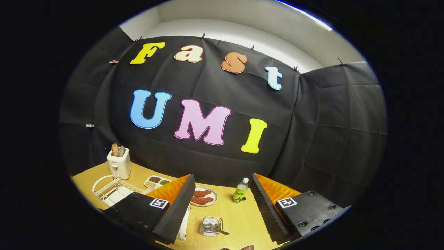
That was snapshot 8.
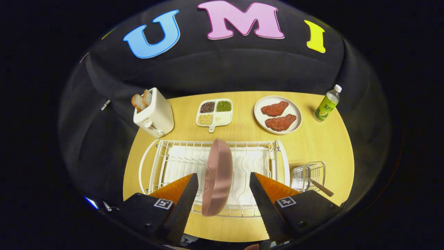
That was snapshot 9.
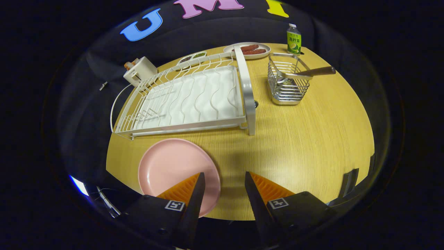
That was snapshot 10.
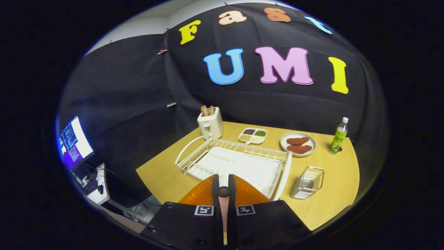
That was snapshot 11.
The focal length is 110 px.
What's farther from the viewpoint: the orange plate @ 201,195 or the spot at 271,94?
The spot at 271,94.
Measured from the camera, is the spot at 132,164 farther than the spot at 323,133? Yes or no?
Yes.
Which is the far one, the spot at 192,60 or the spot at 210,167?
The spot at 192,60.
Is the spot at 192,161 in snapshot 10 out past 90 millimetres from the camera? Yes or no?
Yes.
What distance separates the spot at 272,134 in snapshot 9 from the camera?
Approximately 399 millimetres.
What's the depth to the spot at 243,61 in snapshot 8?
Approximately 790 millimetres.
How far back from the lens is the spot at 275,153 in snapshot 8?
Approximately 889 millimetres.
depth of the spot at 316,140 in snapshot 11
Approximately 505 millimetres.
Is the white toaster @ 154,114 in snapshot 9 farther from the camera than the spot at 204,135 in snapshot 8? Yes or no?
No.
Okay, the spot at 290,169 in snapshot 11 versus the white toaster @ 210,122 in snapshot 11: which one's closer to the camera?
The spot at 290,169 in snapshot 11.
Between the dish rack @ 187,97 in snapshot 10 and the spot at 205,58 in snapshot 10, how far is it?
Approximately 148 millimetres.
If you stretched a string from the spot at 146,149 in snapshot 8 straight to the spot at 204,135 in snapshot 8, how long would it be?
Approximately 469 millimetres.
